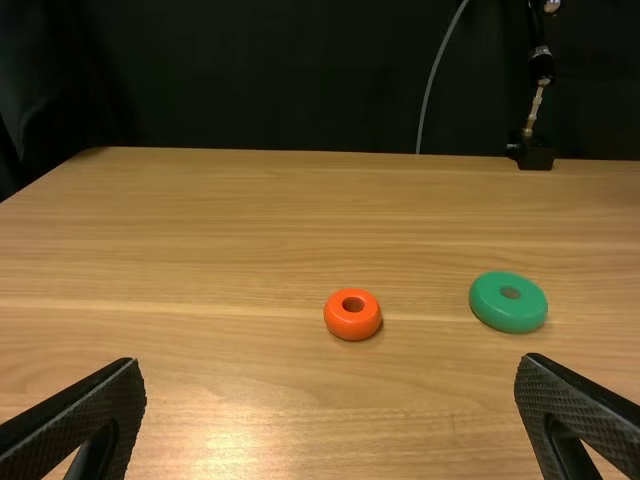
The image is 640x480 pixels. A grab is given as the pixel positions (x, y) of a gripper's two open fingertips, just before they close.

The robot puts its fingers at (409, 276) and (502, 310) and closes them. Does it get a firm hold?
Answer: No

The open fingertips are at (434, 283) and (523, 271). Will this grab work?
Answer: No

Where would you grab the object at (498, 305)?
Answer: [[456, 289], [558, 326]]

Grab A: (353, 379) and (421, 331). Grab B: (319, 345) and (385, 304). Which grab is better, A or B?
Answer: B

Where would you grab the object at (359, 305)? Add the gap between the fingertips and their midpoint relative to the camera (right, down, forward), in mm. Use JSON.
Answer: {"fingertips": [[310, 318], [393, 325]], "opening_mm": 63, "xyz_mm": [22, 64, 300]}

